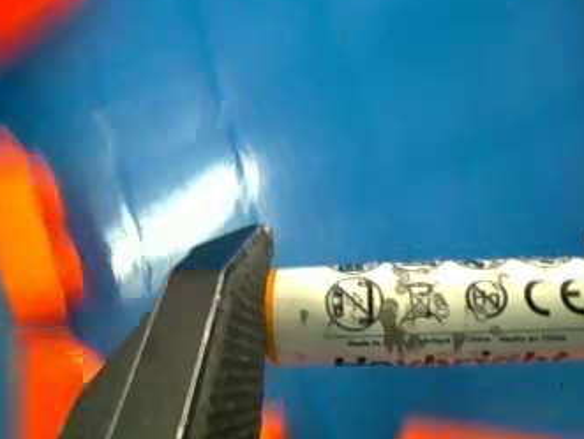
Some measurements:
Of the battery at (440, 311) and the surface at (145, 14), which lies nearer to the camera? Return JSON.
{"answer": "battery at (440, 311)"}
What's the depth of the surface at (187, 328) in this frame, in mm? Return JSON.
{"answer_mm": 74}
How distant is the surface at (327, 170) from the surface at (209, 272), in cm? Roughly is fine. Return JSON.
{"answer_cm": 7}
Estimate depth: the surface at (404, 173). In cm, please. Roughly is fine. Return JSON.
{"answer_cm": 14}
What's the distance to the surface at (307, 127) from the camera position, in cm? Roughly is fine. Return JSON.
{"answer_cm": 15}
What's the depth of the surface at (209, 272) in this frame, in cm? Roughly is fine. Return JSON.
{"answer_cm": 8}
